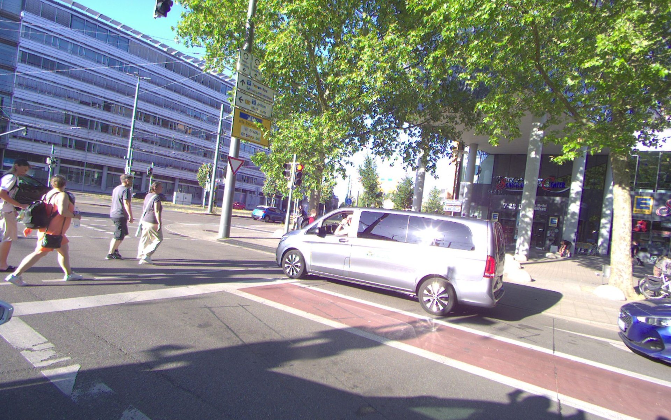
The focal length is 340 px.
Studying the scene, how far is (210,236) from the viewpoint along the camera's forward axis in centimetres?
1510

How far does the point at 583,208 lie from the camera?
32427 mm

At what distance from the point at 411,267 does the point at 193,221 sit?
19.5m

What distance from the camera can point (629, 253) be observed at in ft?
36.5

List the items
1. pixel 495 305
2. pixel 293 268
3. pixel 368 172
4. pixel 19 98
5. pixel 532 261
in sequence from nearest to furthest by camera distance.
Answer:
pixel 495 305 < pixel 293 268 < pixel 532 261 < pixel 368 172 < pixel 19 98

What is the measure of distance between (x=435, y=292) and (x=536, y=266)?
628 inches

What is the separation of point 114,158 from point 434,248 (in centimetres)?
6201

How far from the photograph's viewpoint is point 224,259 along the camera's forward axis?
32.4 feet

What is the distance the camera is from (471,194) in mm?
35029

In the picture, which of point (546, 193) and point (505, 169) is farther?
point (505, 169)

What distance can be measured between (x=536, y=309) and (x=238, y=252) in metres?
8.87

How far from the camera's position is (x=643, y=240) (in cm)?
3571

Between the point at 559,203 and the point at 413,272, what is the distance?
29850 mm

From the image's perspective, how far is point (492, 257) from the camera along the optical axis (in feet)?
19.8

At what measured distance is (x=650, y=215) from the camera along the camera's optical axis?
3082 cm

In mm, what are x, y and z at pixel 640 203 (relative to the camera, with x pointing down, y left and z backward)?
(-1395, -27491, -31263)

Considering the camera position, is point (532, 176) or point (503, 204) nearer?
point (532, 176)

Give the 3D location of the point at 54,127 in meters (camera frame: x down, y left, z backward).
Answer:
(-12.51, 40.00, -48.86)

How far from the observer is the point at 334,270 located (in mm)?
7631

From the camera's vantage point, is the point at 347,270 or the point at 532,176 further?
the point at 532,176

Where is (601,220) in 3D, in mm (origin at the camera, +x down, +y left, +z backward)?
(91, -24571, -31975)

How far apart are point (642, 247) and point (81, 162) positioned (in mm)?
69948

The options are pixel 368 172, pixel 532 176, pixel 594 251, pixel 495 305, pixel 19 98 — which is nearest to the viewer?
pixel 495 305
